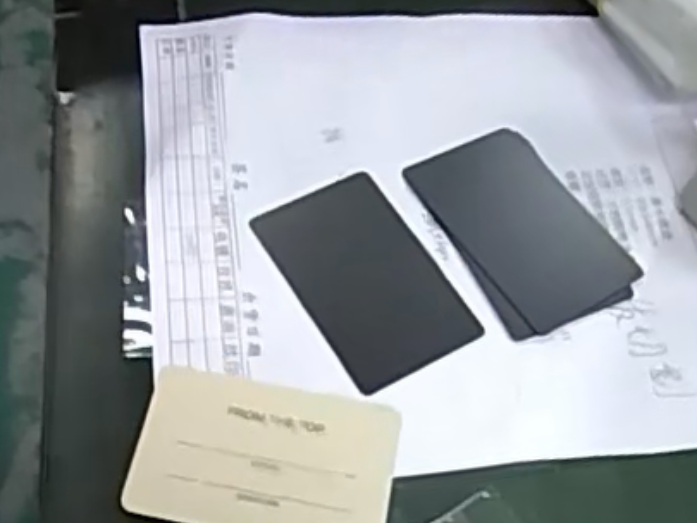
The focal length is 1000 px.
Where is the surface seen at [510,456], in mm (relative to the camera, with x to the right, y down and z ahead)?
(55, 67, 342)

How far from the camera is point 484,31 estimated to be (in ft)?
1.48

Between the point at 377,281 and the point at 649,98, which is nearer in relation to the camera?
the point at 377,281

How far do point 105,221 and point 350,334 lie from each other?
0.11 meters

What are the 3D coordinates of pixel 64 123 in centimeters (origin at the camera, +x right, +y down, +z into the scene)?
(-12.1, -5.9, 42.6)

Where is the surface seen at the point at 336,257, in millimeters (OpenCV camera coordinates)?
(-5, -2, 380)

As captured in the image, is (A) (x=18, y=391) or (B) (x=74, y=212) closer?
(B) (x=74, y=212)

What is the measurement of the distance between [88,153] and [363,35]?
13.1 centimetres

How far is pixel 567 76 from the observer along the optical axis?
0.44 meters

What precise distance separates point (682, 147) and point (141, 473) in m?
0.27

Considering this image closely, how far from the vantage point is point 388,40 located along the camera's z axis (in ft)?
1.47

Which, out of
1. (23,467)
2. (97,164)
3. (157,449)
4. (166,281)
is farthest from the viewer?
(23,467)

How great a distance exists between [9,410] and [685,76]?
103.7 centimetres

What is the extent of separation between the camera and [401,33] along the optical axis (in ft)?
1.47

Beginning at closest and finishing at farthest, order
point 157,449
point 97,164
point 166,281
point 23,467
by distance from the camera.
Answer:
point 157,449 → point 166,281 → point 97,164 → point 23,467

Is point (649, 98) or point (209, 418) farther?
point (649, 98)

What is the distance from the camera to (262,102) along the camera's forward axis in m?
0.42

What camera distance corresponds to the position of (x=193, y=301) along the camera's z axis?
1.180 ft

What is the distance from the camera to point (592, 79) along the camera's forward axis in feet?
1.47

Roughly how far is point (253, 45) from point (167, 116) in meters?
0.06

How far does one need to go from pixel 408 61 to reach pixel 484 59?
34mm

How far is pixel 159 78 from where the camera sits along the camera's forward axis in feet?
1.38

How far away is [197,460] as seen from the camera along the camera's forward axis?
1.086 ft
